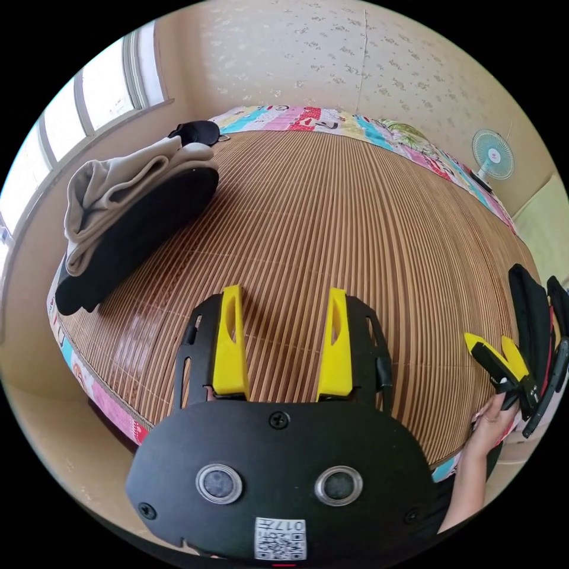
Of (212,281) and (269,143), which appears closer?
(212,281)

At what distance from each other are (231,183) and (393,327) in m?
0.357

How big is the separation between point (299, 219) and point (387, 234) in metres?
0.135

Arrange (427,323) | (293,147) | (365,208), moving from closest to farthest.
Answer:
1. (427,323)
2. (365,208)
3. (293,147)

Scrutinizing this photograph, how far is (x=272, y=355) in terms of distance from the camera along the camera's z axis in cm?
15.1

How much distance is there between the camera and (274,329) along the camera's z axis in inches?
6.34

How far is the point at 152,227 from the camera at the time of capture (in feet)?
0.623

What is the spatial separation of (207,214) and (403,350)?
330 mm

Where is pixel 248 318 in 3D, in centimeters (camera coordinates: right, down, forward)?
(-4.0, 2.9, 16.5)

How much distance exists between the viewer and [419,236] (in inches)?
8.54

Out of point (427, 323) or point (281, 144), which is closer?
point (427, 323)

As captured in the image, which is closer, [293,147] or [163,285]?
[163,285]

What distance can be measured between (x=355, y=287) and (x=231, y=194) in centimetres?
25.6

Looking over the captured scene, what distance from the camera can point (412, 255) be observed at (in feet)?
0.651

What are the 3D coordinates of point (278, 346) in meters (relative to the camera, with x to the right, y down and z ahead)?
(-0.008, 0.053, 0.154)

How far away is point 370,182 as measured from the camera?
28.4 centimetres

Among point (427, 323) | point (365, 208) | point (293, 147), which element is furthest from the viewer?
point (293, 147)

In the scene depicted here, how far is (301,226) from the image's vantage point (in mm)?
221

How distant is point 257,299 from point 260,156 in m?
0.376

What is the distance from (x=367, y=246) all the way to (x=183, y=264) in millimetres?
247

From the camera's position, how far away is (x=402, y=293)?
17.3 cm

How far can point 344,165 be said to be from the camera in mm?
310

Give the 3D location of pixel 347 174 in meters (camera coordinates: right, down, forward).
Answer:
(0.125, -0.243, 0.290)
